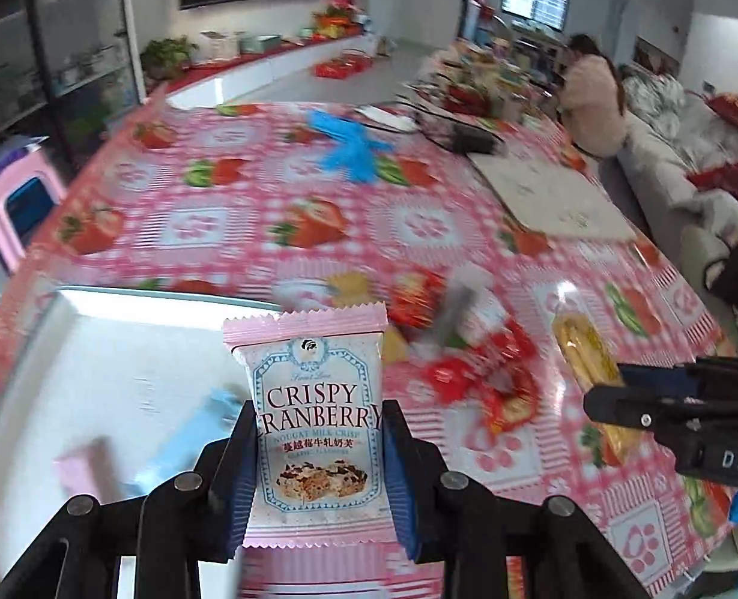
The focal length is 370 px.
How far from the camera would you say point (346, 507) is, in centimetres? 9.9
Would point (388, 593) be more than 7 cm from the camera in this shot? yes
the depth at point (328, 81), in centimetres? 253.3
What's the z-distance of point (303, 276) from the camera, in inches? 12.8
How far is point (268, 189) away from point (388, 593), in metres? 0.414
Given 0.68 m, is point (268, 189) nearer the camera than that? yes
